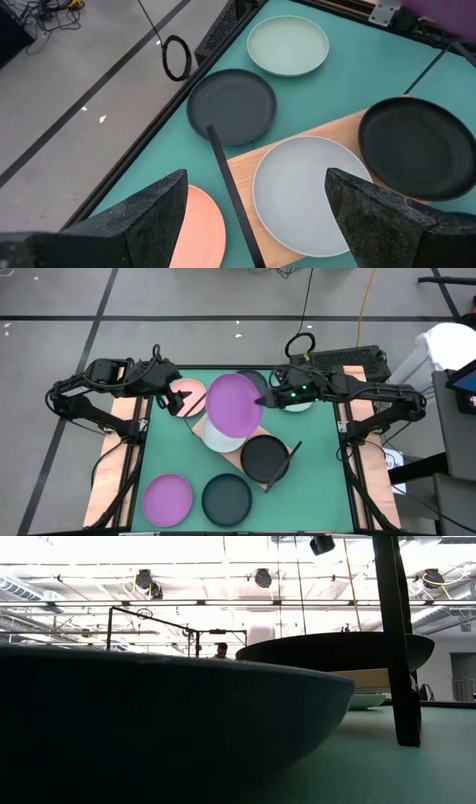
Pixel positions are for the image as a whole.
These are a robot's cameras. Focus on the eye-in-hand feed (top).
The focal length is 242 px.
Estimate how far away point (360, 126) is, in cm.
43.2
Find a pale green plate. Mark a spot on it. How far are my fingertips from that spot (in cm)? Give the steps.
Where the fingertips would meet: pixel (262, 178), depth: about 11.0 cm
Pale green plate: pixel (288, 44), depth: about 61.4 cm
Ahead = object depth - fingertip depth = 61.4 - 11.0 = 50.4 cm
Right of the fingertips: about 11.3 cm
Down from the fingertips: about -25.1 cm
Straight-line distance = sqrt(ahead^2 + right^2 + down^2) = sqrt(50.4^2 + 11.3^2 + (-25.1)^2) = 57.4 cm
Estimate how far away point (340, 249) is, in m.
0.35
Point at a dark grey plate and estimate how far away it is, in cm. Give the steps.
Pixel: (232, 106)
Edges: (186, 107), (276, 107)
Size in pixels = 276 - 186 = 90 px
Real size: about 19.6 cm
Depth = focal length * real size / size in pixels = 242 * 19.6 / 90 = 52.7 cm
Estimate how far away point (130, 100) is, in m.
1.69
